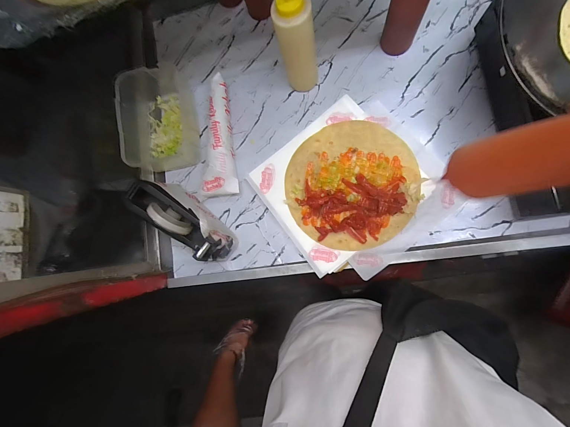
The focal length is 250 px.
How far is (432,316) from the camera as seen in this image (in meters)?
0.379

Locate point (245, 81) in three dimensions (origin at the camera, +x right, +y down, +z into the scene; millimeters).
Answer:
(-85, -286, 545)

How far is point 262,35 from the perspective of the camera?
21.49 inches

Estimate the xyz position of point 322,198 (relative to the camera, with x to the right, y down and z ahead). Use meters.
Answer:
(0.072, -0.030, 0.485)

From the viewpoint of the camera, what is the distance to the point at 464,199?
448mm

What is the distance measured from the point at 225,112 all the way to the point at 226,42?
0.176 m

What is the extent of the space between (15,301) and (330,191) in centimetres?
46.3

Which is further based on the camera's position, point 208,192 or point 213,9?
point 213,9

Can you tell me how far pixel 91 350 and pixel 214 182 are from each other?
181.7 centimetres

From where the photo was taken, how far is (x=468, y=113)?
0.460 metres

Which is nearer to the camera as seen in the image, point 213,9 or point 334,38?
point 334,38

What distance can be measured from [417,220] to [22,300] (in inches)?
22.94

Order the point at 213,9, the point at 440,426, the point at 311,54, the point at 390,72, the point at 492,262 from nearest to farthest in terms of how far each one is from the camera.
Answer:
the point at 440,426 → the point at 311,54 → the point at 390,72 → the point at 213,9 → the point at 492,262

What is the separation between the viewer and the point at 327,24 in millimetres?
513

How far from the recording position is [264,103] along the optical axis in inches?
21.17

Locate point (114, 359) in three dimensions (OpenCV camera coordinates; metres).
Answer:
(-1.162, 1.002, 1.726)

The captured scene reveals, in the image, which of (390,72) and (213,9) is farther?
(213,9)

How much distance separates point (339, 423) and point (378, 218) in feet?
1.061

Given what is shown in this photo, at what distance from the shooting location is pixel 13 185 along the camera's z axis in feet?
2.223

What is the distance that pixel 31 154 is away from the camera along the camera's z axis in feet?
2.238

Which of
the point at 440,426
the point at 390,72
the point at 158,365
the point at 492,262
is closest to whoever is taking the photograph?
the point at 440,426

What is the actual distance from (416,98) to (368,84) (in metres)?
0.094

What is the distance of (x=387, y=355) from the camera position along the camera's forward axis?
0.994 feet
